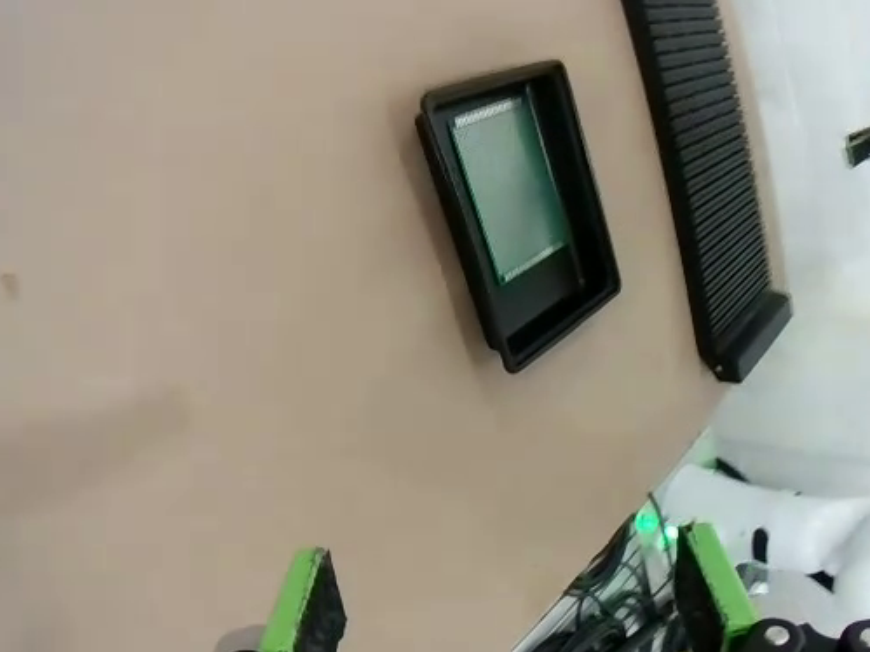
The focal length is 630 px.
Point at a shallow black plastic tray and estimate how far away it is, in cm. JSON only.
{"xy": [530, 309], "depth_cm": 45.8}
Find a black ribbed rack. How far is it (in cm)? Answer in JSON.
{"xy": [740, 314], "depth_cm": 68.7}
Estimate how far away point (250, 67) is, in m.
0.28
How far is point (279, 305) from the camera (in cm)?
31.7
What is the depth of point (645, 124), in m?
0.56
